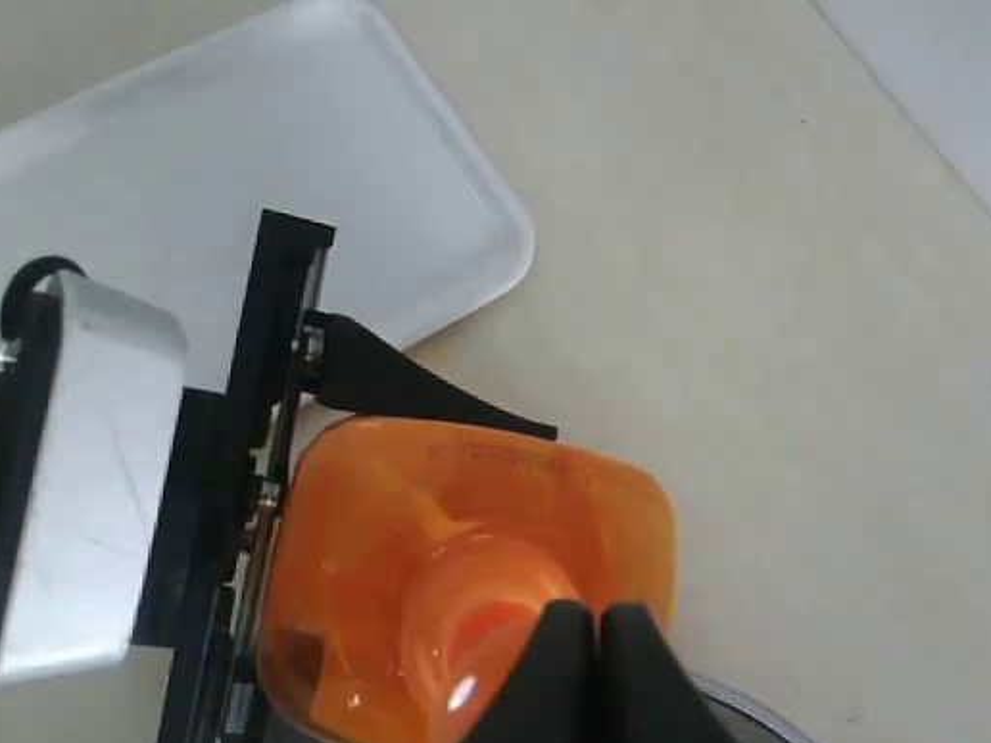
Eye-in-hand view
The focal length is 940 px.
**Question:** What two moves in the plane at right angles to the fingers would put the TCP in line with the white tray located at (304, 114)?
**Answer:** Left 124 millimeters, up 53 millimeters.

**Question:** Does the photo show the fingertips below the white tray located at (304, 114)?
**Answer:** Yes.

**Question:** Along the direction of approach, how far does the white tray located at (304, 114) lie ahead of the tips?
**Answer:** Approx. 332 millimeters.

